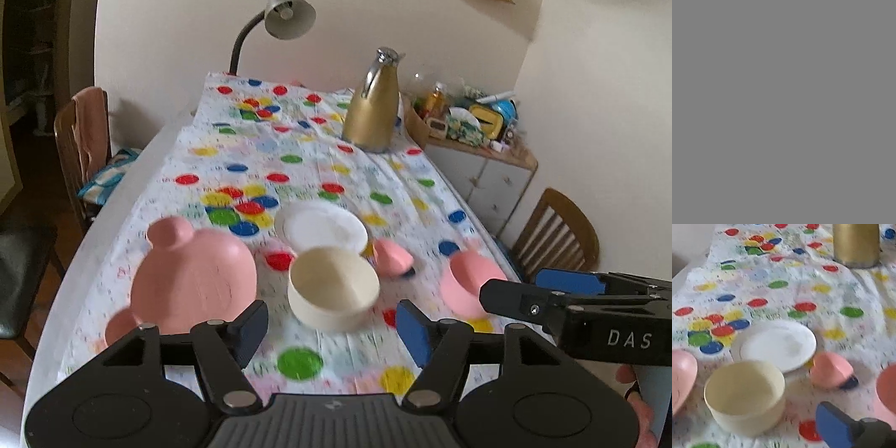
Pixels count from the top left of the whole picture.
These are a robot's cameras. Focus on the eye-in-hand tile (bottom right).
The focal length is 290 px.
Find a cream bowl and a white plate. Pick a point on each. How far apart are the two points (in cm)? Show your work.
Cream bowl: pixel (744, 396), depth ≈ 44.4 cm
White plate: pixel (779, 344), depth ≈ 54.0 cm
Difference across the image ≈ 10.3 cm
Depth difference = 54.0 - 44.4 = 9.6 cm
Straight-line distance = √(difference across the image² + depth difference²) = √(10.3² + 9.6²) = 14.1 cm
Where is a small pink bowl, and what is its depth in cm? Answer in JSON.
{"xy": [831, 369], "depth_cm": 46.3}
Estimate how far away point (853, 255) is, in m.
0.74
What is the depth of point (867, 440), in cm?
7.8
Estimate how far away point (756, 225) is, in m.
1.02
